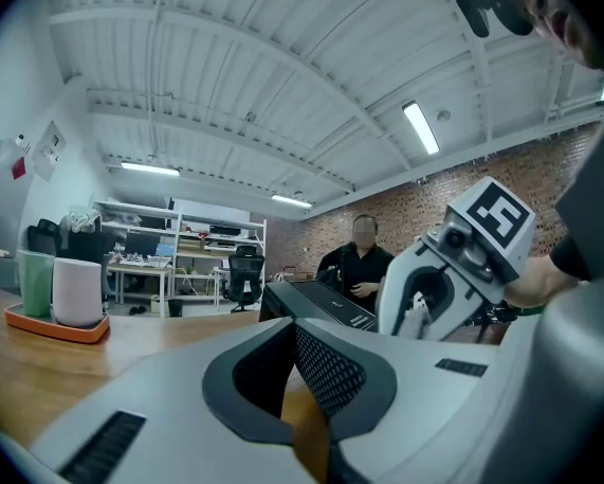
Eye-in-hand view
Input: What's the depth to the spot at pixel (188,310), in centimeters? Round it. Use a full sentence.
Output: In this image, the depth of the spot at pixel (188,310) is roughly 226 cm.
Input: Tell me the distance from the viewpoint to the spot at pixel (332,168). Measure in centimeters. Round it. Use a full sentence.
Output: Along the camera's viewing axis, the spot at pixel (332,168) is 320 cm out.
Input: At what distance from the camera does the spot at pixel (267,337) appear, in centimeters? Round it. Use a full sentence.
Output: The distance between the lens and the spot at pixel (267,337) is 8 cm.
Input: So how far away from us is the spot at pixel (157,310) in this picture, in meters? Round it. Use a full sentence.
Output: The estimated depth of the spot at pixel (157,310) from the camera is 1.77 m.
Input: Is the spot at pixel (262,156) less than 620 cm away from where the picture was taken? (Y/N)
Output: Y
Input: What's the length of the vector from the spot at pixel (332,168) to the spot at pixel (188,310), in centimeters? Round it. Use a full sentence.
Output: The 3D distance between the spot at pixel (332,168) and the spot at pixel (188,310) comes to 388 cm.
